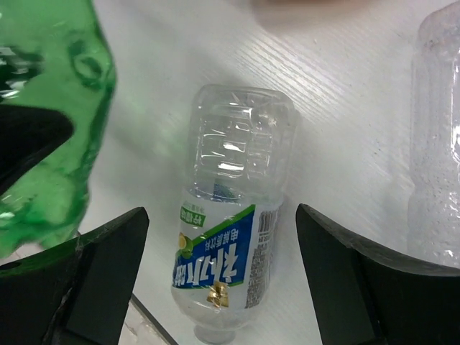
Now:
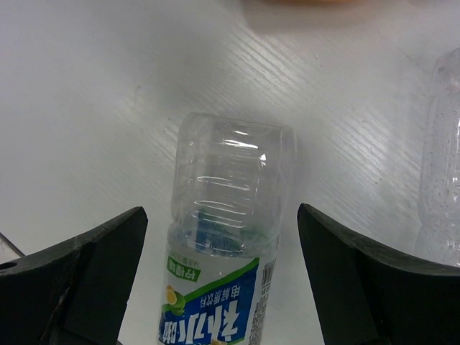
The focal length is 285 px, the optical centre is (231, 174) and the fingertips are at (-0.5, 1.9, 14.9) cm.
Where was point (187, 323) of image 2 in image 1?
[194, 266]
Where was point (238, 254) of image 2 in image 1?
[236, 201]
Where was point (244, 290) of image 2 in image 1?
[242, 233]
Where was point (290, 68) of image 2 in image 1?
[293, 54]
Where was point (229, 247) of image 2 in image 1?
[229, 195]
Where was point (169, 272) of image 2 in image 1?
[181, 220]
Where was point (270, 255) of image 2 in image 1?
[266, 205]
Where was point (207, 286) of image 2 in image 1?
[211, 230]
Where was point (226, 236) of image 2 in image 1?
[226, 186]
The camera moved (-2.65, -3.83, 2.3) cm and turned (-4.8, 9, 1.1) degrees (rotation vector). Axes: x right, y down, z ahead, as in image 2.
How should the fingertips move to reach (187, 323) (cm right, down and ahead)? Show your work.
In image 1: (194, 266)
Lens distortion: small
Corrected for the turn = (194, 266) rotated by (4.8, -9, -1.1) degrees = (150, 244)
Shift in y = 244 − 323 = -79 px
Pixels from centre = 244 − 174 = 70 px
Depth = (focal length × move down − pixels from centre × move ahead) / shift = (285 × (-3.83) − 70 × 2.3) / (-79) = (-1091.55 − 161) / (-79) = -1252.55 / (-79) = 15.9 cm
Right of the camera = (x − centre x) × depth / focal length = (187 − 231) × 15.9 / 285 = -2.5 cm
Down from the camera = (y − centre y) × depth / focal length = (323 − 174) × 15.9 / 285 = 8.3 cm
From the fingertips = (right, down, depth) − fingertips = (-2.5, 8.3, 15.9) − (-0.5, 1.9, 14.9) = (-2.0, 6.4, 1.0) cm
Is that point where the fingertips would close? no
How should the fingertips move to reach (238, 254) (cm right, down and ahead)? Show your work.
In image 1: (236, 201)
Lens distortion: small
Corrected for the turn = (236, 201) rotated by (4.8, -9, -1.1) degrees = (191, 177)
Shift in y = 177 − 254 = -77 px
Pixels from centre = 177 − 174 = 3 px
Depth = (focal length × move down − pixels from centre × move ahead) / shift = (285 × (-3.83) − 3 × 2.3) / (-77) = (-1091.55 − 6.9) / (-77) = -1098.45 / (-77) = 14.3 cm
Right of the camera = (x − centre x) × depth / focal length = (238 − 231) × 14.3 / 285 = 0.4 cm
Down from the camera = (y − centre y) × depth / focal length = (254 − 174) × 14.3 / 285 = 4.0 cm
From the fingertips = (right, down, depth) − fingertips = (0.4, 4.0, 14.3) − (-0.5, 1.9, 14.9) = (0.9, 2.1, -0.6) cm
Is that point where the fingertips would close? yes
